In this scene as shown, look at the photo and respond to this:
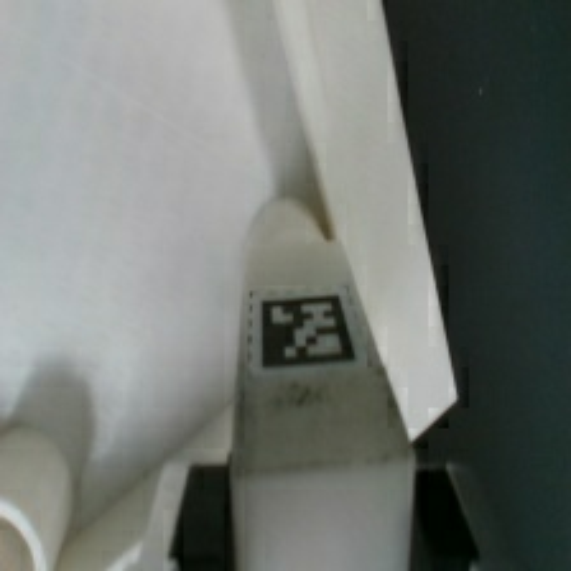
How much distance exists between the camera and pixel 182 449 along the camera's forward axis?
16.3 centimetres

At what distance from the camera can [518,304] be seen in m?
0.174

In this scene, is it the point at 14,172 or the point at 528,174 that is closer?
the point at 14,172

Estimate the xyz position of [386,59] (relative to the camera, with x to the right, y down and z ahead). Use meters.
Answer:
(0.029, -0.037, 0.120)

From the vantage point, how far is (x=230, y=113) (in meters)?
0.143

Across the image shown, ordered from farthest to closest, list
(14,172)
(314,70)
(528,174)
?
(528,174) > (14,172) > (314,70)

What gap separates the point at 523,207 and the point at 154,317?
0.150 metres

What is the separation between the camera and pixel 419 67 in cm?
15.0

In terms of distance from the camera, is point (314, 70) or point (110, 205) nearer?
point (314, 70)

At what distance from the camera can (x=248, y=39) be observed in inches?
5.47

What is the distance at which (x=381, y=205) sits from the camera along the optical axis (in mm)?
128

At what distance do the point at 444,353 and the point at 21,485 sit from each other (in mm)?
152

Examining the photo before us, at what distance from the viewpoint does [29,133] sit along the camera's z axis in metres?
0.137

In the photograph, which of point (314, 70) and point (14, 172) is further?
point (14, 172)

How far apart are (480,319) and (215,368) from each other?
113 mm

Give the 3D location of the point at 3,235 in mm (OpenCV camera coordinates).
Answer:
(-101, -9, 143)

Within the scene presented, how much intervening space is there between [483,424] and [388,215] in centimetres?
9.2

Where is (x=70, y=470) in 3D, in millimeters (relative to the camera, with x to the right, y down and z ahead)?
(-88, 43, 162)

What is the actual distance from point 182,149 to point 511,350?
0.146 m

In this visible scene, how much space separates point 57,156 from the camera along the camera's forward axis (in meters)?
0.140

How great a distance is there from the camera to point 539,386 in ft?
0.600

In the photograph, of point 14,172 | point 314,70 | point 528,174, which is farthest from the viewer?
point 528,174
